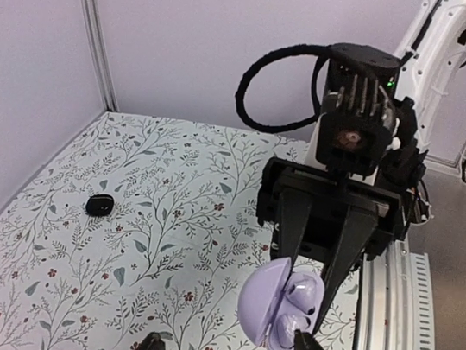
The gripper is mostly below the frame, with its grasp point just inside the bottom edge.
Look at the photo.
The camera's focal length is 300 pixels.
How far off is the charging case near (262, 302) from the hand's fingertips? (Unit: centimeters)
approximately 3.8cm
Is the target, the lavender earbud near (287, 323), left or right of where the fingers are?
right
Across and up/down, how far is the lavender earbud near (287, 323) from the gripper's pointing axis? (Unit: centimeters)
right 2.8cm / down 2.3cm
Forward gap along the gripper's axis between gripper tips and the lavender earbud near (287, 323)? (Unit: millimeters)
approximately 29mm
